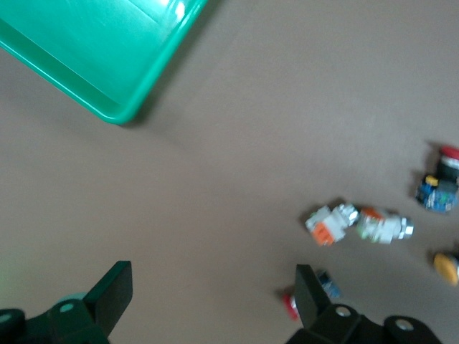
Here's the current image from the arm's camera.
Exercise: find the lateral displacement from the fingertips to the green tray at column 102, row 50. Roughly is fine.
left 14 cm
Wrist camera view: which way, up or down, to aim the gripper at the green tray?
up
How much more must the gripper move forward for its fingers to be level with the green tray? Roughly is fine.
18 cm
